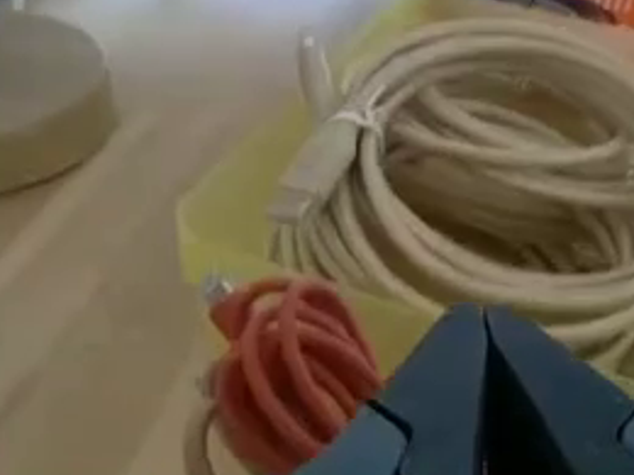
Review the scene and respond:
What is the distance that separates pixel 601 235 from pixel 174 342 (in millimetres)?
168

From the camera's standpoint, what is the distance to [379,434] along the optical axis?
6.9 centimetres

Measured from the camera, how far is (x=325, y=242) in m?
0.265

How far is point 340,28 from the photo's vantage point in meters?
0.539

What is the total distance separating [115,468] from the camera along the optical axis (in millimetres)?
262

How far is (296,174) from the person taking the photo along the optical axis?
0.878 feet

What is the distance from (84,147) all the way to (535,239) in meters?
0.220

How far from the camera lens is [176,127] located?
1.398 feet

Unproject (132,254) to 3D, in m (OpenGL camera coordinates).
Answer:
(-0.076, -0.007, -0.344)

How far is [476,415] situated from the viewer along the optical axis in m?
0.073

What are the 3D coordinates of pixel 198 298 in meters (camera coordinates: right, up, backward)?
(-0.046, -0.024, -0.324)

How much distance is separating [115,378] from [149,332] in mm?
25

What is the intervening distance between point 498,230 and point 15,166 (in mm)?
216

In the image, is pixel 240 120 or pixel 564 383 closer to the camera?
pixel 564 383

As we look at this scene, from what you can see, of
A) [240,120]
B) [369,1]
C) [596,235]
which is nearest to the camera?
[596,235]

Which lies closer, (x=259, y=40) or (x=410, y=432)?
(x=410, y=432)

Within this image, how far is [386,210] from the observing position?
25.8 centimetres
